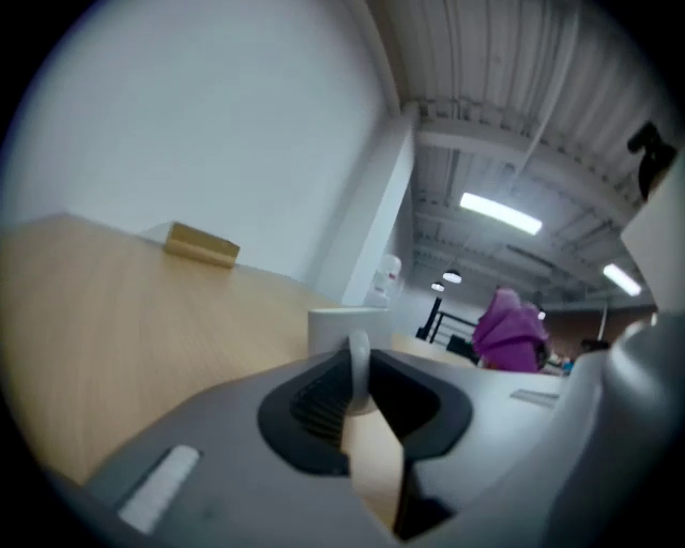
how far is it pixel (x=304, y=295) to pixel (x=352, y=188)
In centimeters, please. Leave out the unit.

92.2

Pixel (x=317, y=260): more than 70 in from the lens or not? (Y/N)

N.

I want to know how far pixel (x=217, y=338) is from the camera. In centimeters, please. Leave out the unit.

15.6

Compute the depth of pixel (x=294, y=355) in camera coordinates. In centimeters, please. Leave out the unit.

20.4

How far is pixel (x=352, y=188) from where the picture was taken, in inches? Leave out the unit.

44.9

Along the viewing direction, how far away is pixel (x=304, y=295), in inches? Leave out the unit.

23.3

